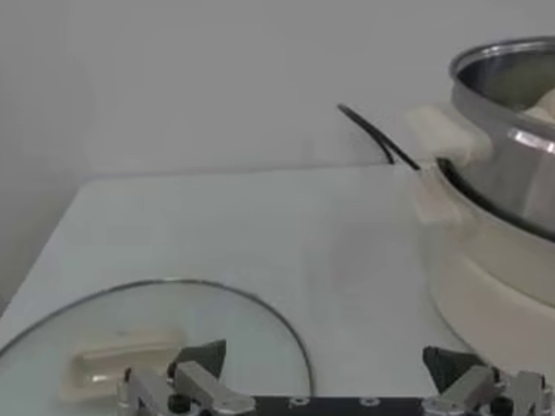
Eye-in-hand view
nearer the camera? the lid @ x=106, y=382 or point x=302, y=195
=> The lid @ x=106, y=382.
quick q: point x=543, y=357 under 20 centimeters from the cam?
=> No.
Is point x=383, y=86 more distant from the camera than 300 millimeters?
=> Yes.
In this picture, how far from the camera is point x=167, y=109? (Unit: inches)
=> Approximately 26.7 inches.
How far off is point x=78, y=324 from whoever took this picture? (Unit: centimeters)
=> Approximately 45.9 centimeters.
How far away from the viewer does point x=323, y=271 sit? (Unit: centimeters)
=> Approximately 53.6 centimeters.
